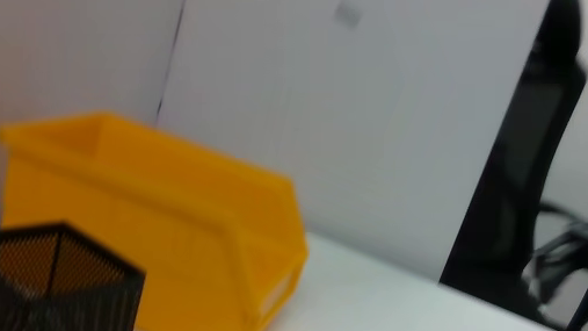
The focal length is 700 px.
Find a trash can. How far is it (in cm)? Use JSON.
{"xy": [160, 242], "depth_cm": 49.4}
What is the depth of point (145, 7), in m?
0.764
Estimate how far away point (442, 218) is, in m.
0.834
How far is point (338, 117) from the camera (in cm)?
83.9
